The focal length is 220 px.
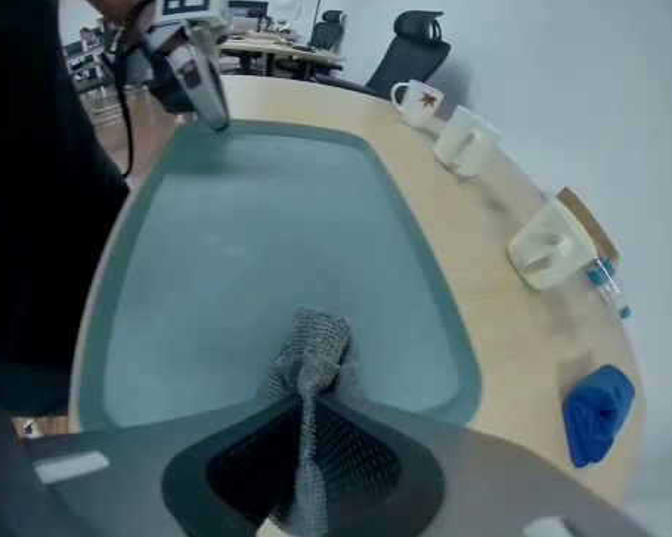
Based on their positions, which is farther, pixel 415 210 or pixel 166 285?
pixel 415 210

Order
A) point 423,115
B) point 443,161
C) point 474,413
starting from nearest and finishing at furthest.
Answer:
point 474,413, point 443,161, point 423,115

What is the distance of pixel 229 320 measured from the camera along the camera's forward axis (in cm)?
12.0

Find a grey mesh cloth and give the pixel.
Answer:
(309,353)

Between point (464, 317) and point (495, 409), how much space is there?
78 mm

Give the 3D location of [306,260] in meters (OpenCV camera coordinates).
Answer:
(-0.022, -0.006, 0.162)

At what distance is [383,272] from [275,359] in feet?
0.349

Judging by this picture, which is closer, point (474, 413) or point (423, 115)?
point (474, 413)

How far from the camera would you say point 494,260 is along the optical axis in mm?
237

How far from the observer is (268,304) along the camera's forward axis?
0.134 meters

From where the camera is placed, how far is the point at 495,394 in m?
0.139

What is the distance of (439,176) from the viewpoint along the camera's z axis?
1.064 feet

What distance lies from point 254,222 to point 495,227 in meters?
0.319

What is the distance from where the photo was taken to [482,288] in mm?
202

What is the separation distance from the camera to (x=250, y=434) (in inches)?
2.34

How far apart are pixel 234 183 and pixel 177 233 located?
75 mm

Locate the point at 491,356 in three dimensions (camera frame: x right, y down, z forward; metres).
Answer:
(0.132, 0.071, 0.158)

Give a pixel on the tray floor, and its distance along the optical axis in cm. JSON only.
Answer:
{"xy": [242, 241], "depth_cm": 15.6}

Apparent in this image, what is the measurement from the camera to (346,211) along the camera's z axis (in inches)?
8.10
